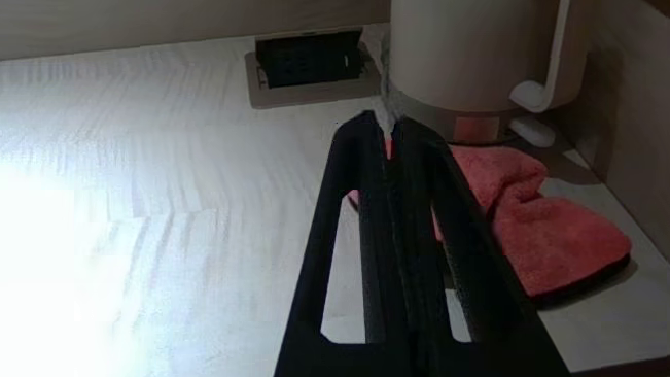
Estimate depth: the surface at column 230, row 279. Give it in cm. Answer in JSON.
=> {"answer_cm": 46.8}
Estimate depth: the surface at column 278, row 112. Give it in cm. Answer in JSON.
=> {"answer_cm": 65.1}
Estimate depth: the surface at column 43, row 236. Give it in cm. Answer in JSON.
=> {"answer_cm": 51.2}
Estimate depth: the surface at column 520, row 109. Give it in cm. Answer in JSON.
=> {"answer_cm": 54.3}
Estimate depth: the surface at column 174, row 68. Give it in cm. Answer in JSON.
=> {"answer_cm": 73.1}
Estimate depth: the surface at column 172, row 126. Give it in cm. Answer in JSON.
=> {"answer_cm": 63.5}
